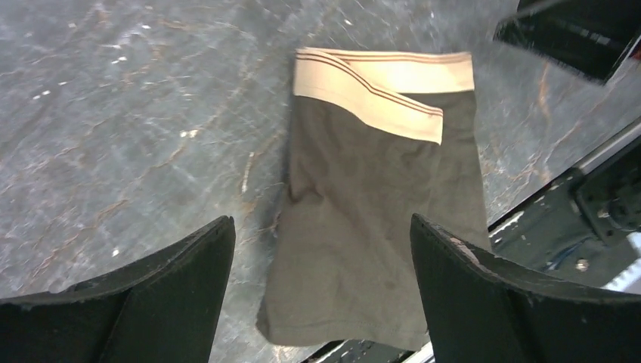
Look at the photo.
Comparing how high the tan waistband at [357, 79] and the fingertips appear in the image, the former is higher.
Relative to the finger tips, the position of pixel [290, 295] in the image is lower.
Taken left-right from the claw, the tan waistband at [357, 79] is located 3 centimeters to the right.
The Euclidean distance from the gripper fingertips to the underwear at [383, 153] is 15 centimeters.
